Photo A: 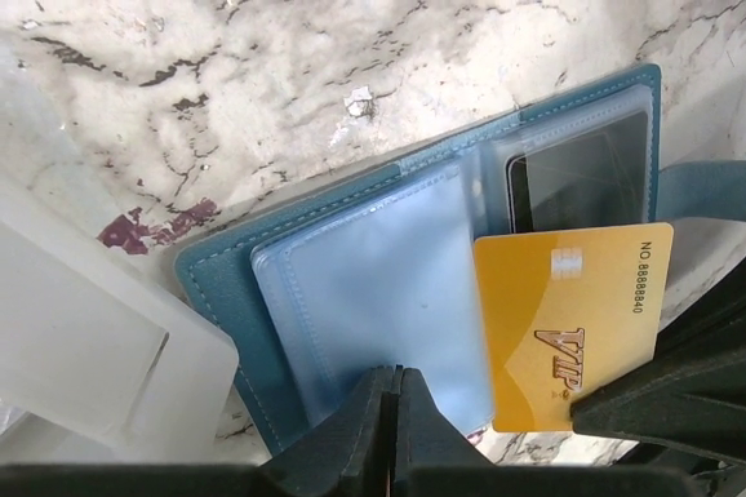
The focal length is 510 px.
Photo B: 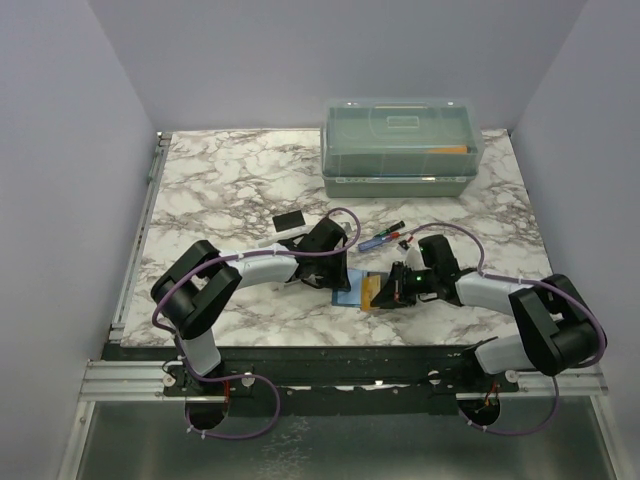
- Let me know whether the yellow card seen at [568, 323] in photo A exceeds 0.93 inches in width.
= yes
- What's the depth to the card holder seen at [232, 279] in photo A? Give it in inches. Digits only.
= 4.7
